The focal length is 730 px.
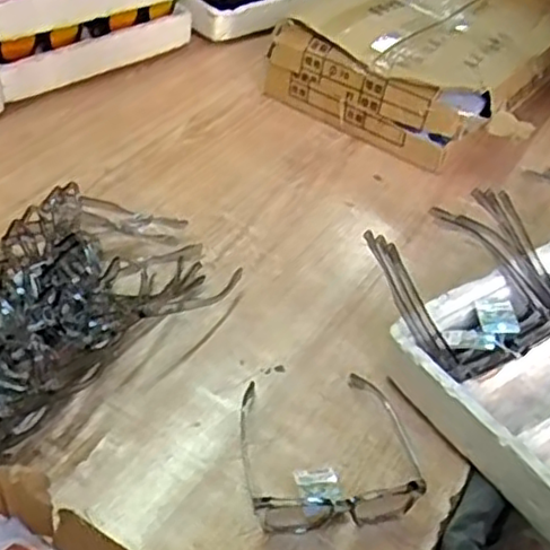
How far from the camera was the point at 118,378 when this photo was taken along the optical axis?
704 mm

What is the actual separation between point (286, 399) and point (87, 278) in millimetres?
221

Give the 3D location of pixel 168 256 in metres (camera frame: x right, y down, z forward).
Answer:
(-0.119, -0.020, 0.818)

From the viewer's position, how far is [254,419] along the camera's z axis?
67.5cm

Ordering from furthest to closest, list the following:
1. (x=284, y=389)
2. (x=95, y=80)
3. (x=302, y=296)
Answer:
1. (x=95, y=80)
2. (x=302, y=296)
3. (x=284, y=389)

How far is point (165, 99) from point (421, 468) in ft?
2.28

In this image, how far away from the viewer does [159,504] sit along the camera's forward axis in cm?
60.2

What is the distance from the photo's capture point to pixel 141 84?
112.3cm

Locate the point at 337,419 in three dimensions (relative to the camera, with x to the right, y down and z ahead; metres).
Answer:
(0.058, 0.136, 0.684)

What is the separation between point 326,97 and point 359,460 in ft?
1.88

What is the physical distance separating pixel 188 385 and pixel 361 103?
509 millimetres

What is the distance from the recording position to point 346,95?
40.28 inches

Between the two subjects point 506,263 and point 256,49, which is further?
point 256,49

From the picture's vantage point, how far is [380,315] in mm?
787

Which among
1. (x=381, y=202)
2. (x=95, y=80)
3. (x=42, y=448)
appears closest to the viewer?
(x=42, y=448)

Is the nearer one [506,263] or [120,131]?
[506,263]

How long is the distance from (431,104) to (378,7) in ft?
0.67

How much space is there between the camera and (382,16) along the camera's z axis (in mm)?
1063

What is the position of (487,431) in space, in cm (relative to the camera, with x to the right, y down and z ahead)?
(18.1, 13.4, 61.9)

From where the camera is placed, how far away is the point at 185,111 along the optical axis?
1067 millimetres

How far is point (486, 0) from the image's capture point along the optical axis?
1.16m

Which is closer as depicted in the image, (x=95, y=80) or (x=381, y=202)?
(x=381, y=202)

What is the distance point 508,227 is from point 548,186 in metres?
0.16
